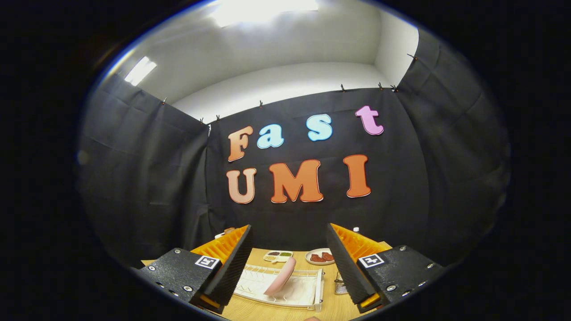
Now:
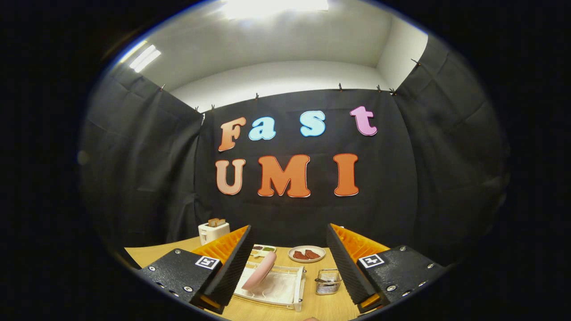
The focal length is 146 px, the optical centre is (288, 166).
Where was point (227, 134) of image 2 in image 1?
[235, 144]
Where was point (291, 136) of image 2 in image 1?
[299, 142]
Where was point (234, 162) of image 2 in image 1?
[245, 171]
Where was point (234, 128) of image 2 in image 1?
[241, 137]
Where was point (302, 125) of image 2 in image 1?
[309, 130]
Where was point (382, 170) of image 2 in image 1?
[391, 169]
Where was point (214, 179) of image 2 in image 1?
[226, 189]
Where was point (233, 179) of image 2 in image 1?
[246, 188]
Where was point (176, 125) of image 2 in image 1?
[183, 138]
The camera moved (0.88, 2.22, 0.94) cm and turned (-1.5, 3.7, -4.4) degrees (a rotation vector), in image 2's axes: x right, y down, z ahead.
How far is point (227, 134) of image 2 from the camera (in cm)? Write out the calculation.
Match in image 1: (235, 144)
Lens distortion: too large to triangulate
Estimated depth ~ 111.2 cm
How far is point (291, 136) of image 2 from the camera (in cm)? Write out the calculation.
Match in image 1: (299, 142)
Lens distortion: small
Corrected for the turn = (299, 142) rotated by (1.5, -3.7, 4.4) degrees = (292, 139)
Parallax in y = 139 - 136 = 3 px, too small to triangulate
Estimated depth ~ 99.9 cm
